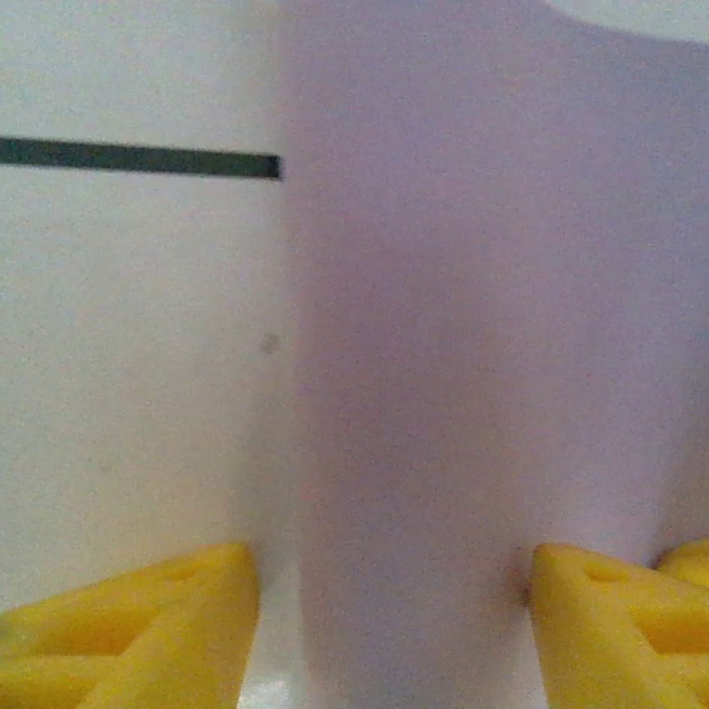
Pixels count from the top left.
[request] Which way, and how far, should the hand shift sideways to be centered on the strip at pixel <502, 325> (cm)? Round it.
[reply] 2cm to the right
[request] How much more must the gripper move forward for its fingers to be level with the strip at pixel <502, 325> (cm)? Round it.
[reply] ~3cm
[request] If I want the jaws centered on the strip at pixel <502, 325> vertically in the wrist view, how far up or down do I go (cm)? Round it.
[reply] 3cm up
